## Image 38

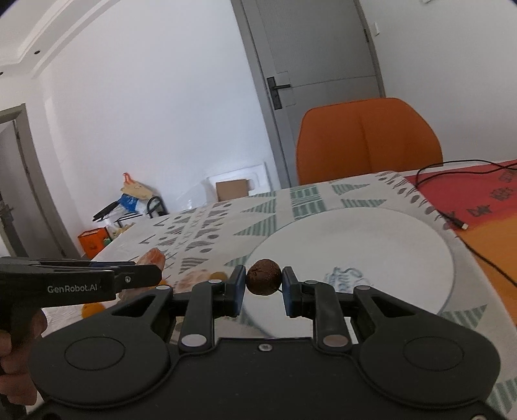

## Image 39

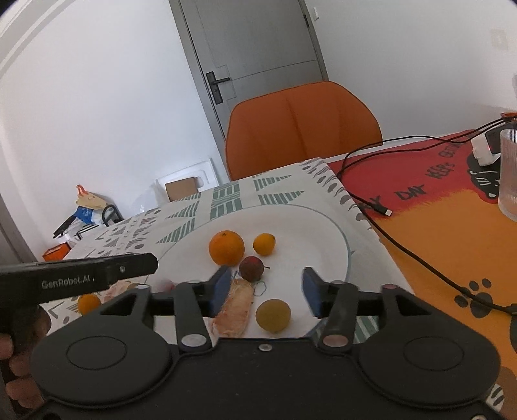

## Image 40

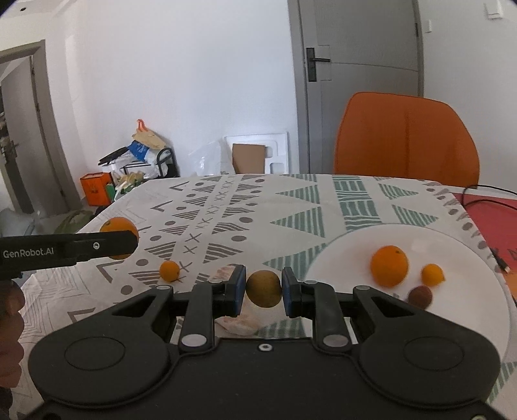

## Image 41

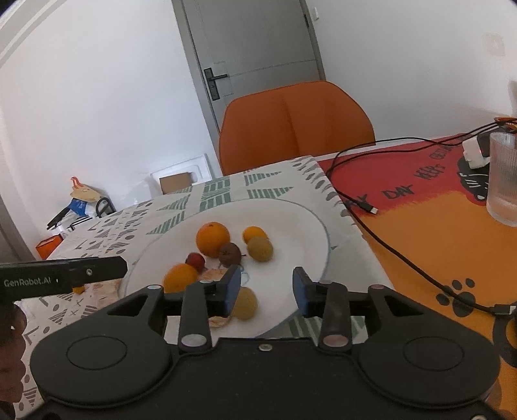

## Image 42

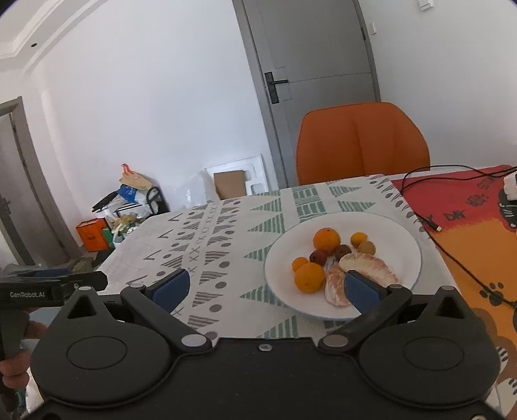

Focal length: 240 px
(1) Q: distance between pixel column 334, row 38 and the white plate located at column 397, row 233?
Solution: 5.4 feet
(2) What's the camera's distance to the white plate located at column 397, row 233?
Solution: 1.0 feet
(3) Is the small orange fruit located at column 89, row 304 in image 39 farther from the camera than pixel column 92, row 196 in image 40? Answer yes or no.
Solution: No
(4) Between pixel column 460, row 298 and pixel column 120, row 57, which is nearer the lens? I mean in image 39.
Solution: Pixel column 460, row 298
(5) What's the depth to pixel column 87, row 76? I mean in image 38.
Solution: 4.9 feet
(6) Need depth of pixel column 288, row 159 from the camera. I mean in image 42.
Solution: 5.9 feet
